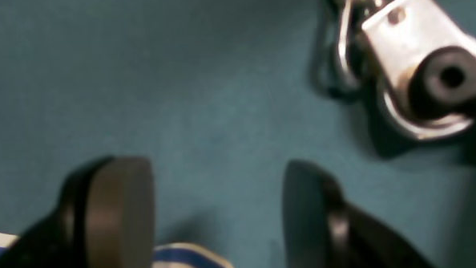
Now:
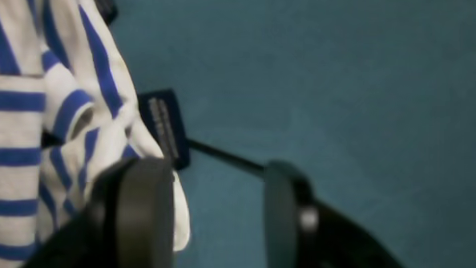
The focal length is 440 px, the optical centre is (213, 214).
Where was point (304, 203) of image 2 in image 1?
on the gripper
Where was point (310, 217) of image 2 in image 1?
on the gripper
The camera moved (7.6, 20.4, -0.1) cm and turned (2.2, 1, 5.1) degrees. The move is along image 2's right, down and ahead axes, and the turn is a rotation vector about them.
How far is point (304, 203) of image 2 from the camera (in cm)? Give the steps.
Match in image 1: it moves with the camera, so can't triangulate
Depth by eye ~ 8.3 cm
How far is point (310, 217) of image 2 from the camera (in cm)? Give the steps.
Match in image 1: it moves with the camera, so can't triangulate
Depth by eye ~ 8.2 cm
